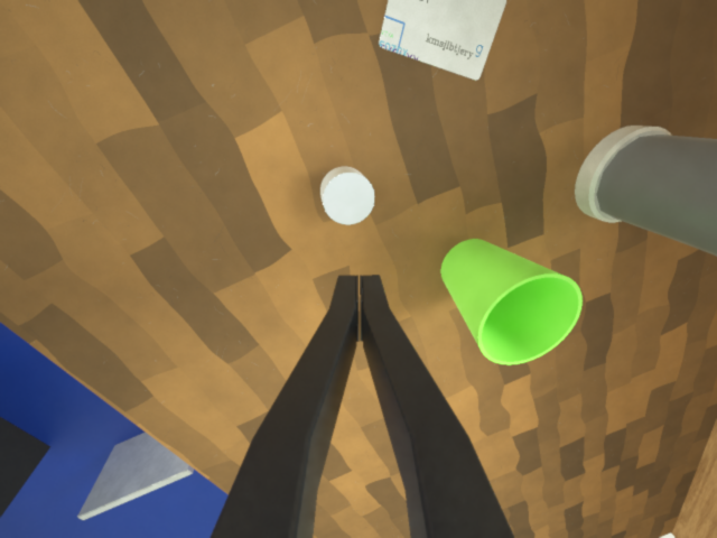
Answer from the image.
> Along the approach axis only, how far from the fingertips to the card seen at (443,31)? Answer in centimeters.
16.0
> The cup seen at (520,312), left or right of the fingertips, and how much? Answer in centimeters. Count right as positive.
15.5
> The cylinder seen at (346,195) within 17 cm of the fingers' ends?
Yes
